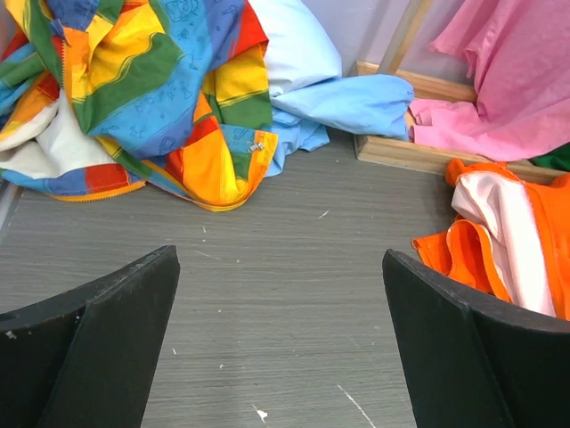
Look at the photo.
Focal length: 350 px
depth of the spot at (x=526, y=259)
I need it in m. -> ~0.490 metres
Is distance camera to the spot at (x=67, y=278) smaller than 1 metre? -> yes
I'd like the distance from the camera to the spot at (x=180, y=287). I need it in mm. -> ~443 millimetres
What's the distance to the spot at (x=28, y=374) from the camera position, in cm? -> ~6.2 centimetres
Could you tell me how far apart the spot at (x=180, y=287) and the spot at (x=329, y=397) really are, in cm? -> ~22.5 centimetres
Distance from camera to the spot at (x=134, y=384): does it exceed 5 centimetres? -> yes
